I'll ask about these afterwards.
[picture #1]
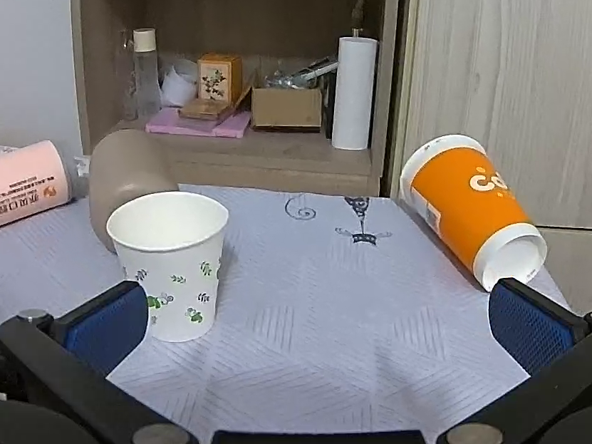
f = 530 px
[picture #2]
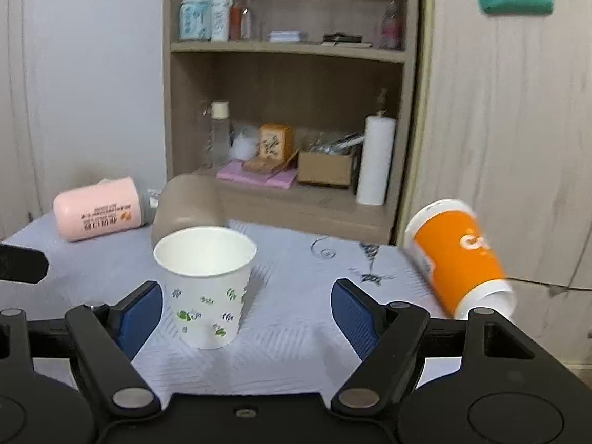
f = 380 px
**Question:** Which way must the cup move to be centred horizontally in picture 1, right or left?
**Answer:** right

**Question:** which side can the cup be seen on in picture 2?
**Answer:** left

